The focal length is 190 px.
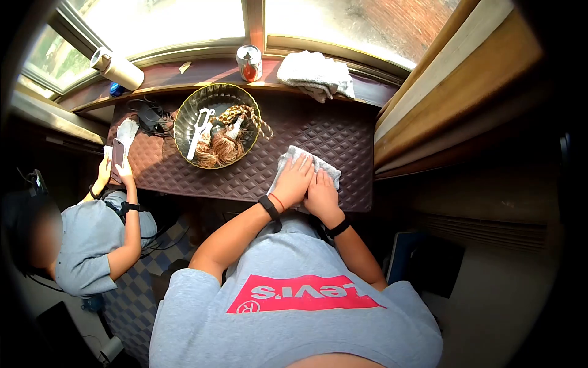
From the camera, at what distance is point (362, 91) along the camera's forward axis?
53.1 cm

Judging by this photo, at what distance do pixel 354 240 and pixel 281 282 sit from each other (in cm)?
22.6

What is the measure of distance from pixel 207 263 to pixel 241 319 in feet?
0.599

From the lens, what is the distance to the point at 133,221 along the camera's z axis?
464 millimetres

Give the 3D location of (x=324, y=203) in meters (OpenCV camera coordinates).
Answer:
(0.094, 0.055, 0.466)

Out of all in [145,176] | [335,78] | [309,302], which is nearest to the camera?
[309,302]

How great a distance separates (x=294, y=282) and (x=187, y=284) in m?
0.181

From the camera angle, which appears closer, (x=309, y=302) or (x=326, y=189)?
(x=309, y=302)

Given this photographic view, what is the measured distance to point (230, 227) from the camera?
0.396 meters

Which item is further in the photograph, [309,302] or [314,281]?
[314,281]

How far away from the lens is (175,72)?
1.553 ft

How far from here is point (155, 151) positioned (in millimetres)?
546

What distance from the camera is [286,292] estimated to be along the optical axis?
25.4 cm

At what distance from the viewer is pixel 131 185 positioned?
488 millimetres

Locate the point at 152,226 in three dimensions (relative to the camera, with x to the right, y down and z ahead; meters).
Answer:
(-0.561, 0.186, 0.618)

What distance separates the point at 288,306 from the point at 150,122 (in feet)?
2.210

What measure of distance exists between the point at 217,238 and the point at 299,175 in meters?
0.265

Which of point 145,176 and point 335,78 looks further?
point 145,176

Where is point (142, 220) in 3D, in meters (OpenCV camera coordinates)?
(-0.563, 0.152, 0.559)

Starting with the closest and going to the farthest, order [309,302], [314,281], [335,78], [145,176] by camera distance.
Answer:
[309,302] → [314,281] → [335,78] → [145,176]

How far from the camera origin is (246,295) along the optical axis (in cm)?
24.1

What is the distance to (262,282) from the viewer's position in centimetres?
28.2

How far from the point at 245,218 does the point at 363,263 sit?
307mm
